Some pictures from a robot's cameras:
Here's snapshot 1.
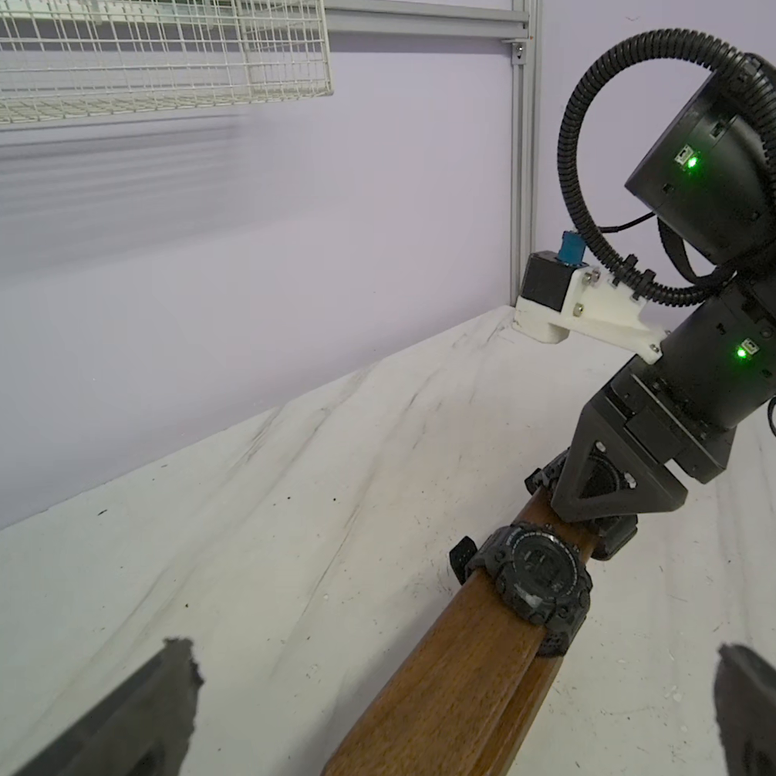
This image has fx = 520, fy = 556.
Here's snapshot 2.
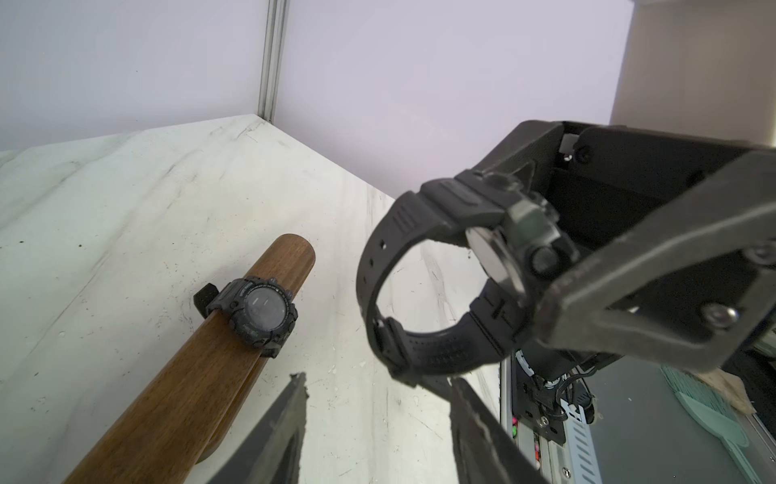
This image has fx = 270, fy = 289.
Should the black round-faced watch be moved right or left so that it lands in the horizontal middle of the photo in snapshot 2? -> Right.
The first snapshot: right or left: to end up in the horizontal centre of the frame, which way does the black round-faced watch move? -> Left.
